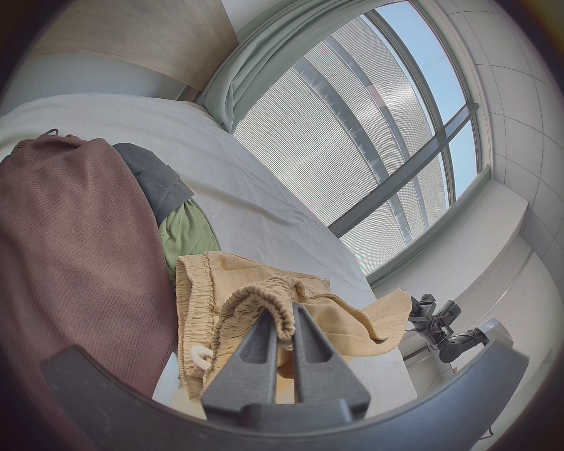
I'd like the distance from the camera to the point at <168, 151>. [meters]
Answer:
Roughly 0.278 meters from the viewpoint.
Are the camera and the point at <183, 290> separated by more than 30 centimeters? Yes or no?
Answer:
No.
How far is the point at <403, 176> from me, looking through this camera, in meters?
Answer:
Around 1.150 meters.
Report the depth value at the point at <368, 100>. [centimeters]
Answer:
86.8 centimeters from the camera.
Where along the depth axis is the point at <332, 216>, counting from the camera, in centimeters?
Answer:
Roughly 146.8 centimeters.
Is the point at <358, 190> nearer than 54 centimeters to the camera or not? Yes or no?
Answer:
No.
